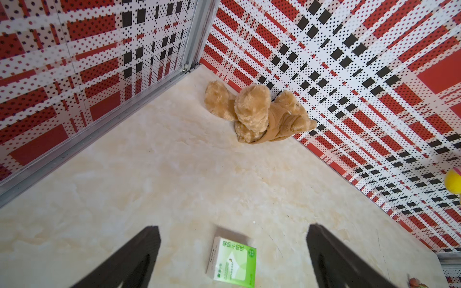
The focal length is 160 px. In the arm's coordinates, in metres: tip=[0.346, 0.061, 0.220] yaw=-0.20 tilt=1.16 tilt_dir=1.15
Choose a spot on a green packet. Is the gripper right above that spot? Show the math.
Green packet: at (233, 257)
Going straight down, the gripper lands at: (167, 255)
Gap right in the picture ~ 0.097 m
Gap up in the picture ~ -0.001 m
Picture right, in the arm's axes = (cos(yaw), sin(yaw)) = (cos(-0.20), sin(-0.20)) = (0.980, -0.199)
Picture up, in the arm's axes = (-sin(yaw), cos(yaw)) = (0.199, 0.980)
Move = gap right * picture right + gap up * picture up = 0.097 * (0.980, -0.199) + (-0.001) * (0.199, 0.980) = (0.095, -0.020) m
Target = tip + move = (0.346, 0.061) + (0.095, -0.020) = (0.441, 0.041) m
Length of the move = sqrt(0.095**2 + (-0.020)**2) = 0.097 m
Lined up (within 0.02 m)? 0.097 >= 0.02, so no
